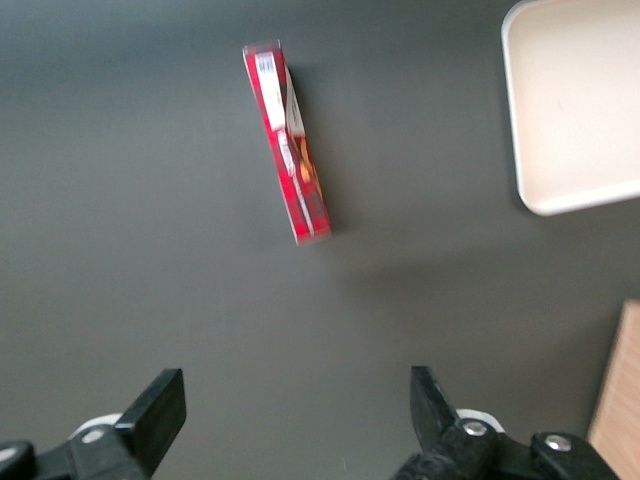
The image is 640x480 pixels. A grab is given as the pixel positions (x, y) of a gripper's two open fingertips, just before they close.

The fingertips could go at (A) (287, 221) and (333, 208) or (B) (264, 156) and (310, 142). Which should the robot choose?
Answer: B

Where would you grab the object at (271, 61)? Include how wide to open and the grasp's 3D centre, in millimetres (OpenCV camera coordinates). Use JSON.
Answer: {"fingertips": [[266, 154], [308, 142]], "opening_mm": 51, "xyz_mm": [-41, -112, 449]}

